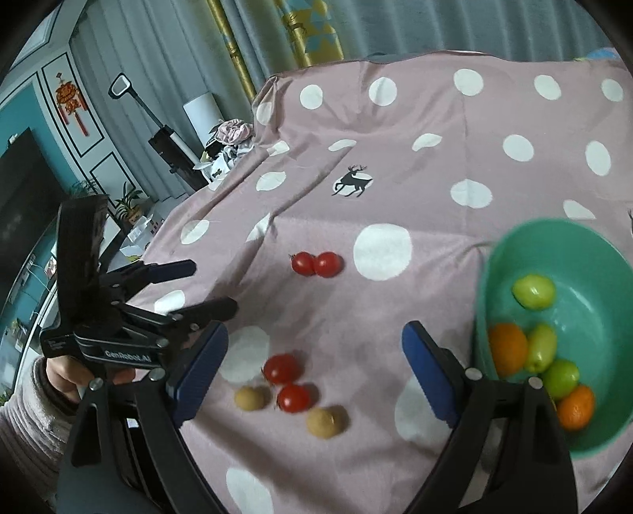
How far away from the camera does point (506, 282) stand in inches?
7.17

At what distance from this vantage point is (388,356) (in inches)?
7.76

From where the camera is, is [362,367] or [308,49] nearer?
[362,367]

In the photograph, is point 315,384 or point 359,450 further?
point 315,384

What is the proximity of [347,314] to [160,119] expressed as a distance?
1763 mm

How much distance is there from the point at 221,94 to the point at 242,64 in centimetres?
23.5

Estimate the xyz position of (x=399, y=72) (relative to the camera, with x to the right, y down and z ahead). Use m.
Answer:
(0.182, -0.415, 0.403)

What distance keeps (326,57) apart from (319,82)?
439 mm

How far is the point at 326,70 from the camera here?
0.474 m

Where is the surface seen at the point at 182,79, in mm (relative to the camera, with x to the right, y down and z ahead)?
(-786, -1035, 948)

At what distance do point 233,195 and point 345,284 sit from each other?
351 mm

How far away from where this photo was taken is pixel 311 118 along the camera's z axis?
558 mm

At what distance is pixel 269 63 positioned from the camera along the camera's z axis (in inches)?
29.84

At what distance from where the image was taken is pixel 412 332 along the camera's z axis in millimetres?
100

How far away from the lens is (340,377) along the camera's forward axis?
20.0cm

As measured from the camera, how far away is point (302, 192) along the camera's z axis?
39.8cm

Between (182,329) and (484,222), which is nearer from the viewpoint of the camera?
(182,329)

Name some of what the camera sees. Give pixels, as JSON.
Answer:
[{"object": "green bowl", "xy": [594, 245]}]
